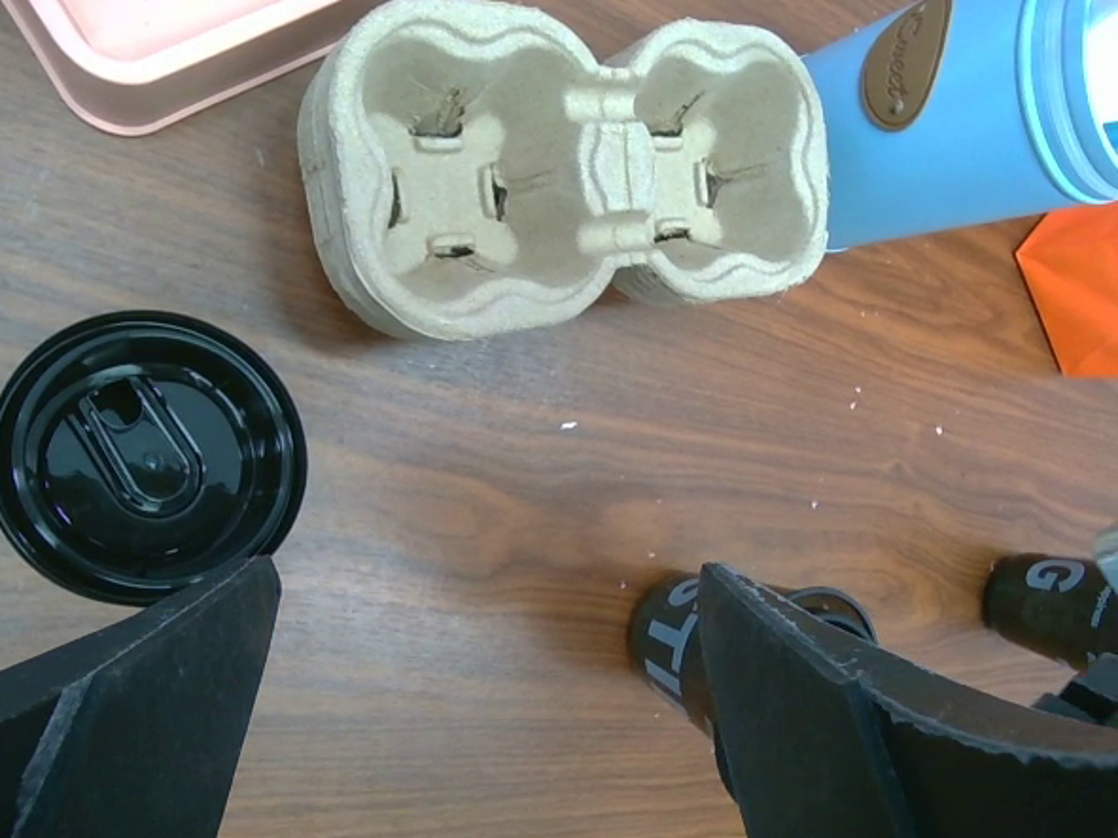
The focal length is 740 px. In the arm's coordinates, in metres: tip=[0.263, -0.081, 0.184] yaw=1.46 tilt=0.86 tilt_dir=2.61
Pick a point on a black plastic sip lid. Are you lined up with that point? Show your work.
Black plastic sip lid: pixel (144, 449)
Going straight down, the gripper lands at: (319, 485)
Error right in the image ≈ -0.063 m
Error up in the image ≈ 0.020 m
Image right, in the arm's axes = (cos(yaw), sin(yaw)) = (cos(1.46), sin(1.46)) = (0.111, 0.994)
Image up, in the arm's axes = (-sin(yaw), cos(yaw)) = (-0.994, 0.111)
Move = error right * image right + error up * image up = -0.063 * (0.111, 0.994) + 0.020 * (-0.994, 0.111) = (-0.027, -0.060) m
Target = tip + move = (0.263, -0.081) + (-0.027, -0.060) = (0.236, -0.141) m
Length of the move = sqrt((-0.027)^2 + (-0.060)^2) = 0.066 m
Lined up (within 0.02 m)? 0.066 >= 0.02, so no
